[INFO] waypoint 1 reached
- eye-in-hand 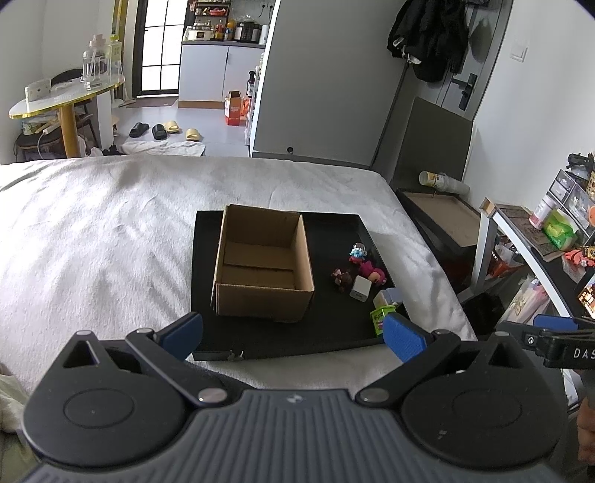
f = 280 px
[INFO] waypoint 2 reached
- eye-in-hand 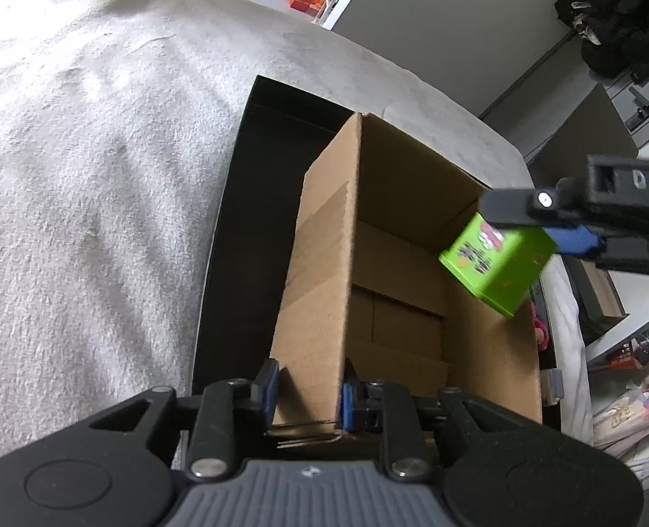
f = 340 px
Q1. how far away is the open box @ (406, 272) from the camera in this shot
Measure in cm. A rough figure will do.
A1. 27

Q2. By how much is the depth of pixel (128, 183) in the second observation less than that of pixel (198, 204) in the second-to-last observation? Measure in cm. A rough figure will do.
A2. 48

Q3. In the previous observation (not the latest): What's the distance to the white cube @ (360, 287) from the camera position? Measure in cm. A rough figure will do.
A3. 56

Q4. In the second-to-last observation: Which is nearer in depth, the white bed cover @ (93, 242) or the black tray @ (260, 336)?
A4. black tray

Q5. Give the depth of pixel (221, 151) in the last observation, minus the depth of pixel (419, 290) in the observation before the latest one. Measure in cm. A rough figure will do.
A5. -32

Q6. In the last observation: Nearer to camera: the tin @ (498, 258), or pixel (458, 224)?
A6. tin @ (498, 258)

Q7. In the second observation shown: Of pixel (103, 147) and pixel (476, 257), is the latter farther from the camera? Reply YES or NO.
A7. NO

